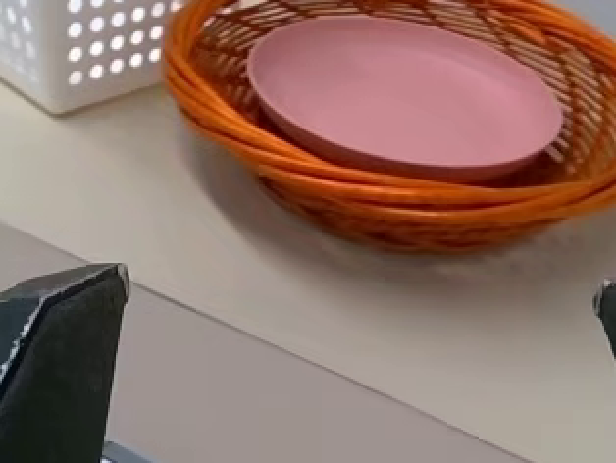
> Which of point (291, 222) and point (462, 360) is at the front, depth-wise?
point (462, 360)
> what is distance of point (334, 312) to the camera
(Unit: centimetres)
34.4 cm
> Depth estimate for point (344, 273), please. (Unit: centimetres)
36.7 cm
> In terms of distance to the camera, which is greater: point (97, 79) or point (210, 222)?
point (97, 79)
> the depth at point (371, 263)? (Unit: centimetres)
37.6 cm
> Tell me the distance between point (210, 222) and point (291, 222). (Unit: centimetres)
4.1 cm
